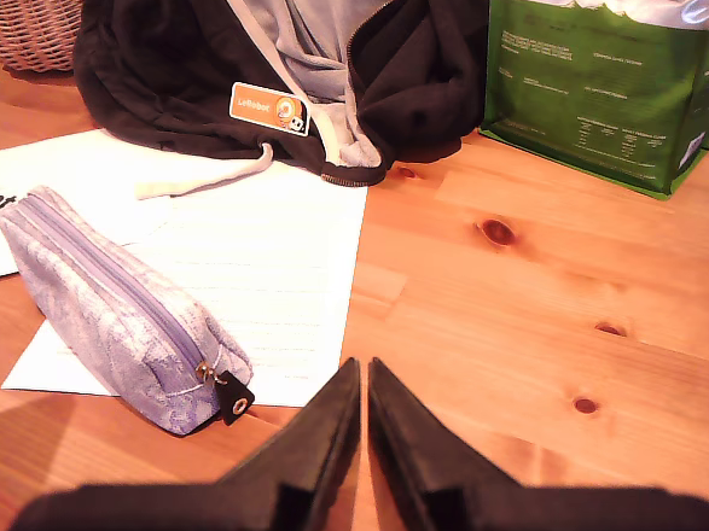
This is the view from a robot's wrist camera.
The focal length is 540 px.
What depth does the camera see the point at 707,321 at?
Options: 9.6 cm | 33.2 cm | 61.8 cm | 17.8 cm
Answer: 33.2 cm
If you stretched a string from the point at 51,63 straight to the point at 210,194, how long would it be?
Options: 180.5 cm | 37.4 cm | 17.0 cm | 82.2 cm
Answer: 37.4 cm
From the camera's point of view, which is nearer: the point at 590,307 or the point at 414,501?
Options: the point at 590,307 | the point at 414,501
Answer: the point at 414,501
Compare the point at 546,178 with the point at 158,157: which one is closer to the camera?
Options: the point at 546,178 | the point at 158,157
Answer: the point at 546,178
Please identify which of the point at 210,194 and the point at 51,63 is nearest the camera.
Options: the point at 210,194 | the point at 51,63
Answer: the point at 210,194
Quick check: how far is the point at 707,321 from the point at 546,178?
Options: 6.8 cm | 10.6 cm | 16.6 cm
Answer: 16.6 cm
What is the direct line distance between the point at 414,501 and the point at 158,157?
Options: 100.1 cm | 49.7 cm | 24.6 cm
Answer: 49.7 cm
